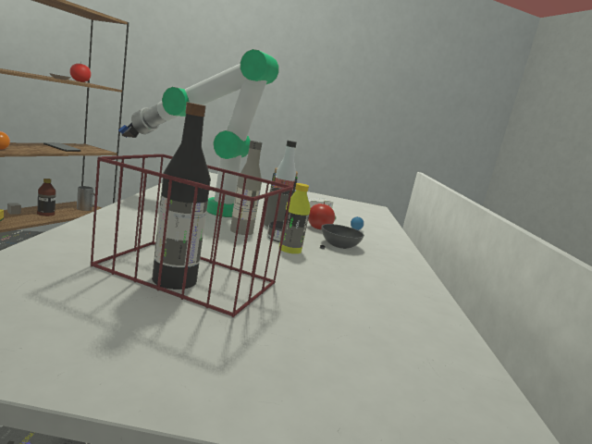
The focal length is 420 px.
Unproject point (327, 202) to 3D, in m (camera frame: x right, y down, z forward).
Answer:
(0.113, -0.070, 1.485)

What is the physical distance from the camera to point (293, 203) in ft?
3.160

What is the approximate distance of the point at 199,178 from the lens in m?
0.663

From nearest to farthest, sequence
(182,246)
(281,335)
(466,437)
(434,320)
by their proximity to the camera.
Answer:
(466,437)
(281,335)
(182,246)
(434,320)

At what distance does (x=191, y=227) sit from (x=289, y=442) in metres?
0.341

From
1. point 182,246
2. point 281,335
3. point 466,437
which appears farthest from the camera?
point 182,246

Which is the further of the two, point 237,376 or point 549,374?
point 549,374

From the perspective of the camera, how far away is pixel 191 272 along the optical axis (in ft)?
2.321

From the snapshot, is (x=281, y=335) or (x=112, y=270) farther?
(x=112, y=270)

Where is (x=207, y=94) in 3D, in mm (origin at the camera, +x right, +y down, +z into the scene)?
(-237, -341, 1130)

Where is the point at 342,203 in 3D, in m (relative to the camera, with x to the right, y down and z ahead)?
(0.191, -0.077, 1.717)

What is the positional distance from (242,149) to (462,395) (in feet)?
2.701

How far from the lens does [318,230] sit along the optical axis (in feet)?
4.036

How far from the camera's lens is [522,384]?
0.753 metres

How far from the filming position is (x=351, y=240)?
1.067 m

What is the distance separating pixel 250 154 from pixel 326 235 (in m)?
0.284

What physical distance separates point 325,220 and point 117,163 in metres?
0.658

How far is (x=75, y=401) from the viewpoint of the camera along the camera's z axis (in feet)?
1.387

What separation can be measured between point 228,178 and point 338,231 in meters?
0.339

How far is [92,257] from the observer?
2.357ft

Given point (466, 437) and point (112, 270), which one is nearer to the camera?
point (466, 437)

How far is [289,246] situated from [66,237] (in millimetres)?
465

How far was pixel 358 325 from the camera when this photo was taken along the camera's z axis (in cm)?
70.0
